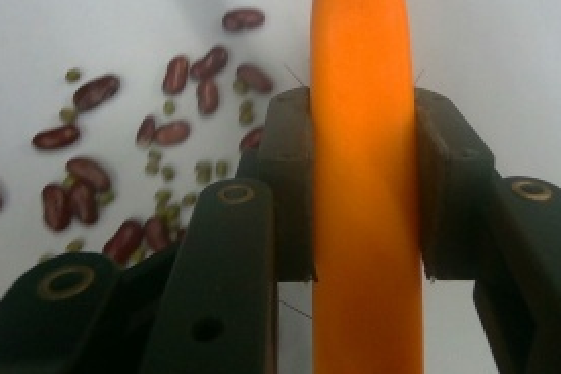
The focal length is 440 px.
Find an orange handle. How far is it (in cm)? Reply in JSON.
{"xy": [368, 309], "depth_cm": 8.1}
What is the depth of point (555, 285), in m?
0.054
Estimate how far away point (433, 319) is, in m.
0.168
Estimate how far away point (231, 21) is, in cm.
17.5
